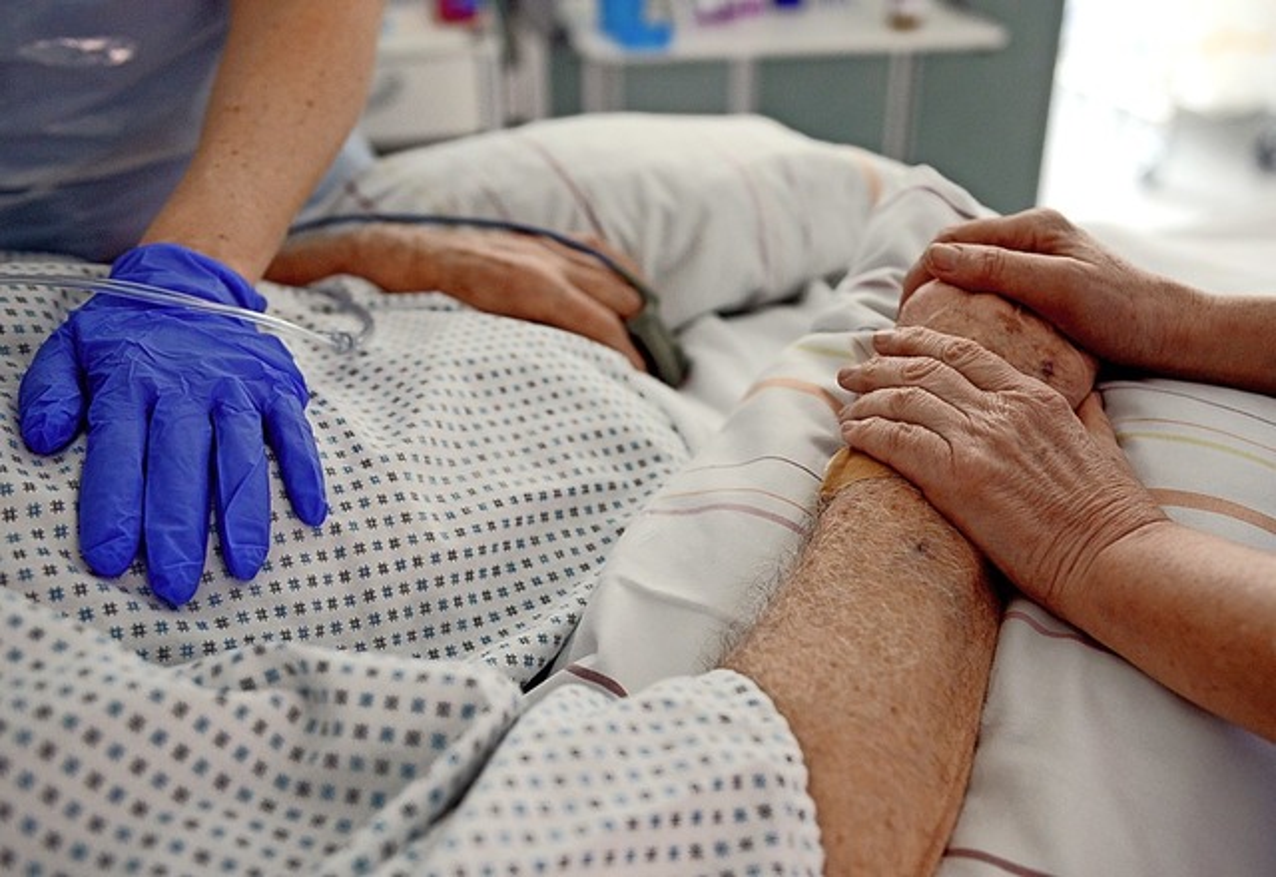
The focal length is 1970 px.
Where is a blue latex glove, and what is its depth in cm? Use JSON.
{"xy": [174, 423], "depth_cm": 112.0}
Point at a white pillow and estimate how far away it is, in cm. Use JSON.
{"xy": [656, 198], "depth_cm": 152.5}
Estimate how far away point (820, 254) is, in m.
1.54
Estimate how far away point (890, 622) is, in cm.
103.6
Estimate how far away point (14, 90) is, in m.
1.34
